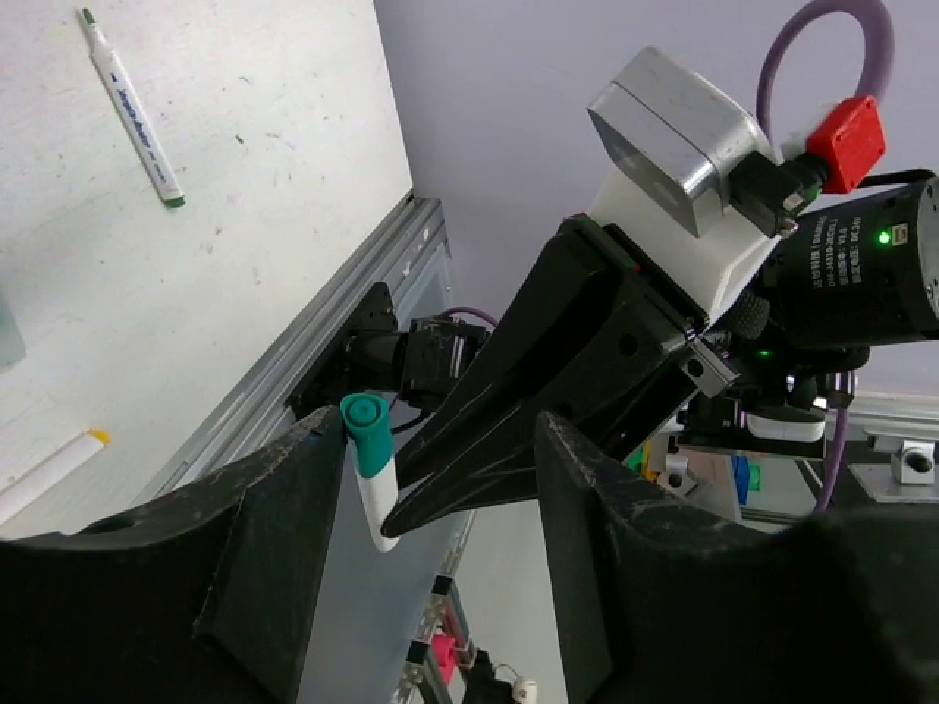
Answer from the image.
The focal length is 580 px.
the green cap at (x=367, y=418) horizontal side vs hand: Left
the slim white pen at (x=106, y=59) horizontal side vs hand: Left
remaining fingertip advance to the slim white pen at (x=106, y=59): 0.247 m
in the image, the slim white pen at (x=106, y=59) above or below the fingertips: Above
